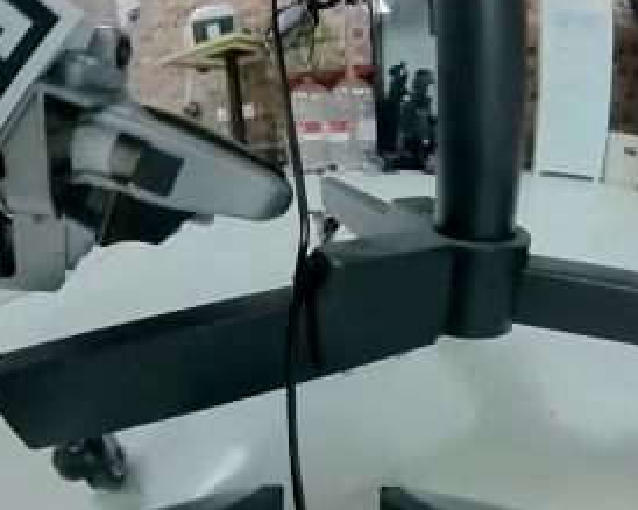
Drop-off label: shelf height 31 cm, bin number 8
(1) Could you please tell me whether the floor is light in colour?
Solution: Yes, it is.
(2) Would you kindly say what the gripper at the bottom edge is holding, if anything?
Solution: Nothing that can be seen
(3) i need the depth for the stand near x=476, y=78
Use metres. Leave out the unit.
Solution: 0.17
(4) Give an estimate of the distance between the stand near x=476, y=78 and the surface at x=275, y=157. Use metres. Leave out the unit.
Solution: 2.34
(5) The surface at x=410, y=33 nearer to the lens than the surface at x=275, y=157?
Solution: yes
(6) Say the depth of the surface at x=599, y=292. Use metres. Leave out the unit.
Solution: 0.17
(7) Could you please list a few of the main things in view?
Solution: Black wheeled base, vertical post, cable, grey robotic part, large clear bottles
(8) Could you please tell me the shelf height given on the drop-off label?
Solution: The shelf height on the label is 31 cm.
